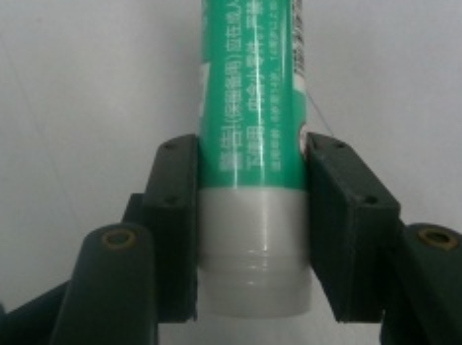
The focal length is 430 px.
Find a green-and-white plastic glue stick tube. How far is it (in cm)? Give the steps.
Position in the image: (251, 190)
Edges: (202, 113), (305, 113)
Span in pixels = 305 - 202 = 103 px
Physical span ≈ 2.1 cm
Depth = focal length · physical span / span in pixels = 430 · 2.1 / 103 = 8.8 cm
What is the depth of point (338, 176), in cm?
7.8
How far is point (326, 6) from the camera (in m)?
0.16
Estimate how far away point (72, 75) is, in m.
0.16
